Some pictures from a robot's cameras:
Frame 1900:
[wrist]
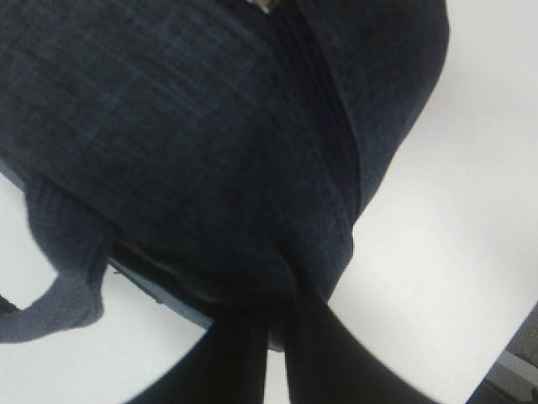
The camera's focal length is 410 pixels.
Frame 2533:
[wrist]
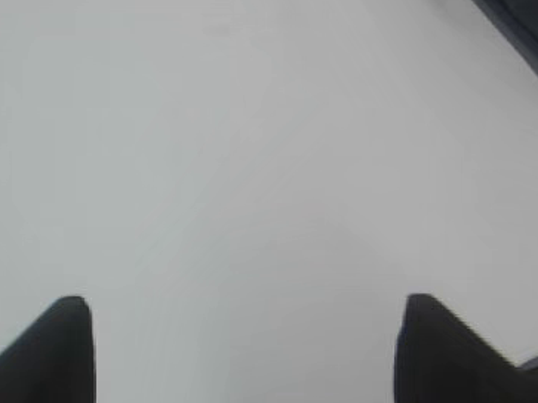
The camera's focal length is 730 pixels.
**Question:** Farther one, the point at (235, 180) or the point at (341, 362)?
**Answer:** When the point at (235, 180) and the point at (341, 362) are compared by camera distance, the farther is the point at (235, 180).

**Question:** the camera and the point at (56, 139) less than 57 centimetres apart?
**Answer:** yes

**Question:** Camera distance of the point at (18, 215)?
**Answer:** Along the camera's viewing axis, the point at (18, 215) is 34.4 centimetres out.

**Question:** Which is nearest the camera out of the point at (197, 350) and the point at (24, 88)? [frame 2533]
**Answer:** Of the point at (197, 350) and the point at (24, 88), the lower depth value goes to the point at (197, 350).

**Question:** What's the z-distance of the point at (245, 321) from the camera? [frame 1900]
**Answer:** Measured from the camera, the point at (245, 321) is 8.8 centimetres away.

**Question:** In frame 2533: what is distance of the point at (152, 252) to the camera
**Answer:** The point at (152, 252) is at a depth of 33.1 centimetres.

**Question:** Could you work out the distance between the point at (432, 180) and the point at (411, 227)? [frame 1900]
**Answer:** The distance of the point at (432, 180) from the point at (411, 227) is about 3.2 centimetres.

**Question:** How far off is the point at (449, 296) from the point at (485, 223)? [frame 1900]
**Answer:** As the crow flies, the point at (485, 223) to the point at (449, 296) is 5.1 centimetres.

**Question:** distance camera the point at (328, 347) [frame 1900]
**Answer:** The distance from the camera to the point at (328, 347) is 7.8 centimetres.

